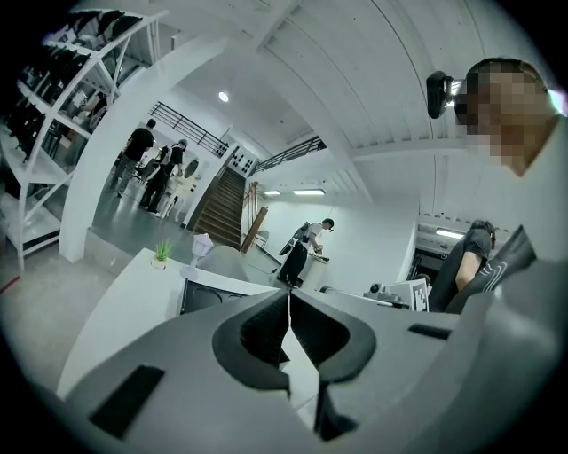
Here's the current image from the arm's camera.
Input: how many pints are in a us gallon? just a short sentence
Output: there are 8 pints in a us gallon.
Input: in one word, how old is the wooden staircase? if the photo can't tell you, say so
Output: unknown
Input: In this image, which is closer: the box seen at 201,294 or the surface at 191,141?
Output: The box seen at 201,294.
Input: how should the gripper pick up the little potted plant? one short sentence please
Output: grip it gently by the pot rather than the leaves, and keep it upright.
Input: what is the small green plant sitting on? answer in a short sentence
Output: it's on the white table, near the left end.
